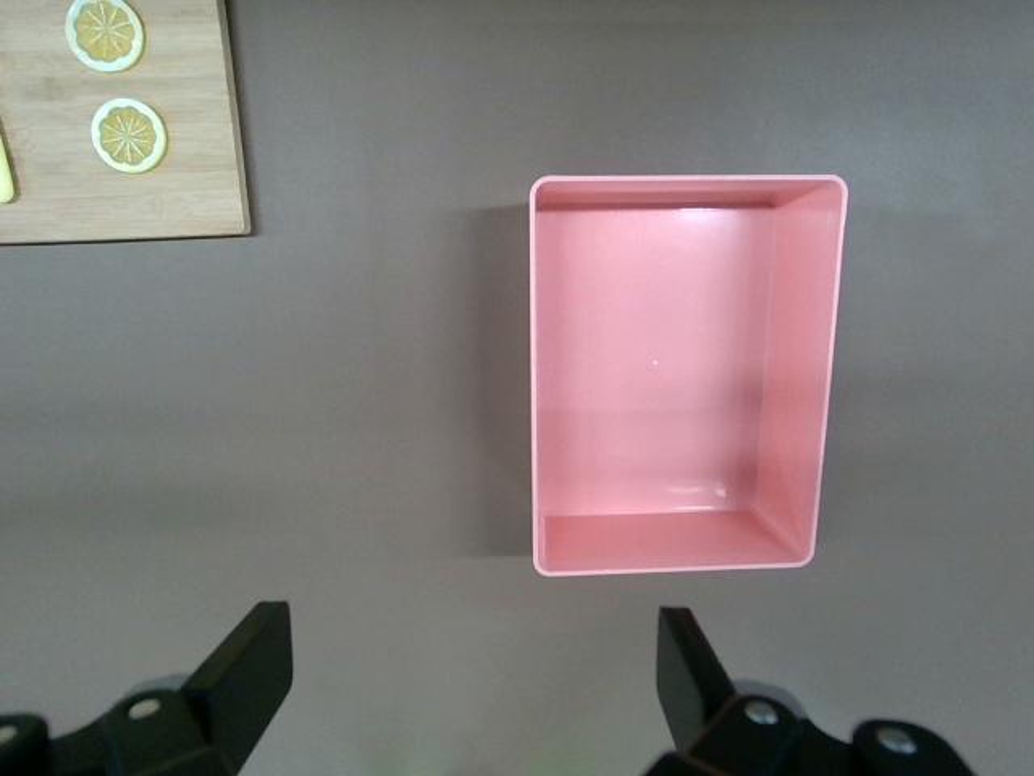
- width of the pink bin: 25.5 centimetres
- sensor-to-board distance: 53.2 centimetres
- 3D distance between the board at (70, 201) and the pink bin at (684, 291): 54.5 centimetres
